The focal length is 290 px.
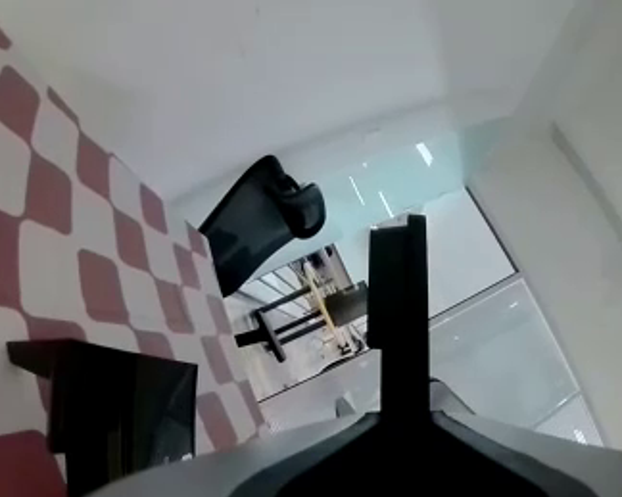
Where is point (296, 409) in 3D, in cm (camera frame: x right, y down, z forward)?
(-15.2, 115.4, 196.7)

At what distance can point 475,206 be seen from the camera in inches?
83.63

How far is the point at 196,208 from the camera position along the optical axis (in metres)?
1.439

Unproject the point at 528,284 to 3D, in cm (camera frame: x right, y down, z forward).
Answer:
(167.3, 26.7, 181.8)

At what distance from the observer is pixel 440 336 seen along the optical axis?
189.4cm

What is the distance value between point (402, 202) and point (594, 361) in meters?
2.014

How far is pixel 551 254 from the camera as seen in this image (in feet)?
5.786

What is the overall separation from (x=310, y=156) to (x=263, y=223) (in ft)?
1.476

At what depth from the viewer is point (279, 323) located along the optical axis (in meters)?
3.593

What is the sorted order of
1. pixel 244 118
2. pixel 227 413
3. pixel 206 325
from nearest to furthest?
pixel 227 413 → pixel 206 325 → pixel 244 118

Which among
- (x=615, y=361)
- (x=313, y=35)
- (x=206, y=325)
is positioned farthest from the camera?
(x=615, y=361)

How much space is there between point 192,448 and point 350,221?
1.969m

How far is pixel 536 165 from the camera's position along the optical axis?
1978mm

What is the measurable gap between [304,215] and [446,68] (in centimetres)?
92.1

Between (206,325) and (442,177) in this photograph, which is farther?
(442,177)

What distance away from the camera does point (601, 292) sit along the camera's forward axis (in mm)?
1537

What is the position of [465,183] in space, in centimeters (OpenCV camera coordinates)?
(122.2, -56.3, 211.2)

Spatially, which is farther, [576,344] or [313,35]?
[576,344]

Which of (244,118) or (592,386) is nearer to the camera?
(244,118)

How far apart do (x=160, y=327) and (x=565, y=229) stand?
264.8 centimetres

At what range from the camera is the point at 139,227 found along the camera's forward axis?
1.431 feet

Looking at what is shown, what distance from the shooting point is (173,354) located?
378mm

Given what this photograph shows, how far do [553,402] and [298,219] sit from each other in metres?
2.314
